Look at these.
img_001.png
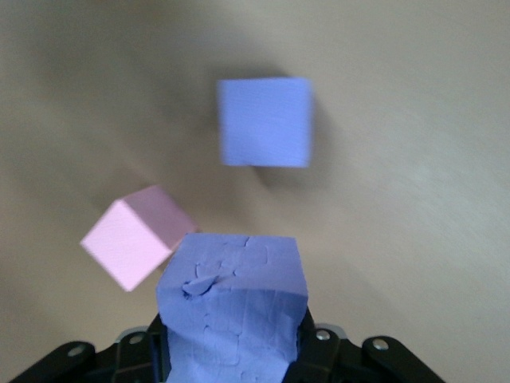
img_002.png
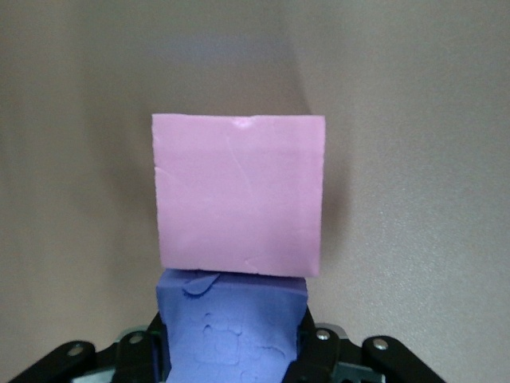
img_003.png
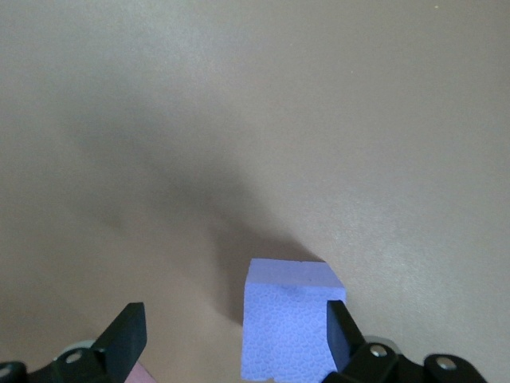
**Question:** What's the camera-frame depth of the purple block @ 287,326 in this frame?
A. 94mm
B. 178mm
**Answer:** B

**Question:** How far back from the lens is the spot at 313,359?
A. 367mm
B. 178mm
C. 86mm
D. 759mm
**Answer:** B

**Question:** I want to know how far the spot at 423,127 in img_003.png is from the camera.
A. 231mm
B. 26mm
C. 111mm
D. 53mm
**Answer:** A

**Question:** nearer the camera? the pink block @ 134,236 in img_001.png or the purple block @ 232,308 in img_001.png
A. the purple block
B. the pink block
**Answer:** A

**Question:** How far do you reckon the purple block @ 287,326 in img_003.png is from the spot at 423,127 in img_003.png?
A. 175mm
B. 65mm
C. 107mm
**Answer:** A

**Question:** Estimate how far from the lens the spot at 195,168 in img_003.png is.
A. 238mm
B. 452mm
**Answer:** A

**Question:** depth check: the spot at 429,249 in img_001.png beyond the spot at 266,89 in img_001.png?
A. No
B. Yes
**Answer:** B

